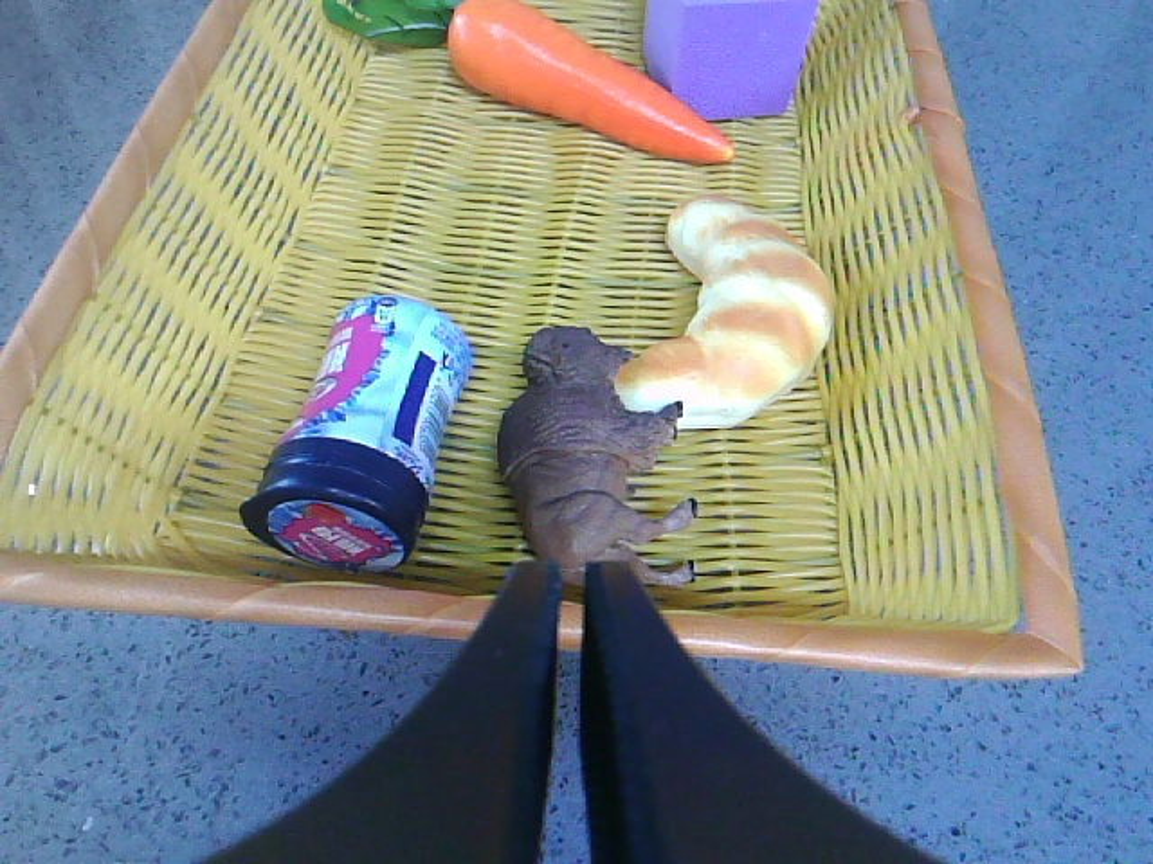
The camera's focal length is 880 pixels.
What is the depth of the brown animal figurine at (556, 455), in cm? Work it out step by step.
True size ≈ 5.2 cm
Endpoints: (498, 455), (656, 455)
Size in pixels = 656 − 498 = 158 px
Distance = focal length × true size ÷ size in pixels = 880 × 5.2 ÷ 158 = 29.0 cm
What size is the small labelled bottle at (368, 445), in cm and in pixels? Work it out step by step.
True size ≈ 8.7 cm
Endpoints: (310, 560), (437, 311)
Size in pixels = √((437 − 310)² + (560 − 311)²) = 280 px
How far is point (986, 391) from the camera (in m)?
0.266
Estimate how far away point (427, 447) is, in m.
0.268
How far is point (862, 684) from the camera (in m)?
0.287
